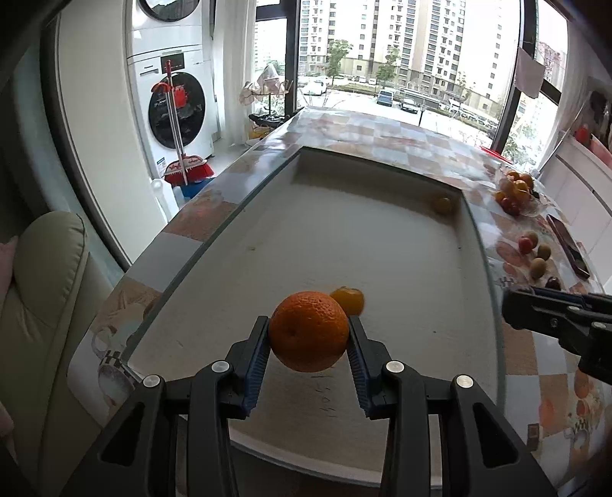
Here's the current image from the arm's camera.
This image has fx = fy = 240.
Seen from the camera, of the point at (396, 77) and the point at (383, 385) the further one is the point at (396, 77).
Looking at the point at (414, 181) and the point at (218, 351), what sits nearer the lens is the point at (218, 351).
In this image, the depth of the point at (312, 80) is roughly 214.5 centimeters.
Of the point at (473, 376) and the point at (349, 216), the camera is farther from the point at (349, 216).
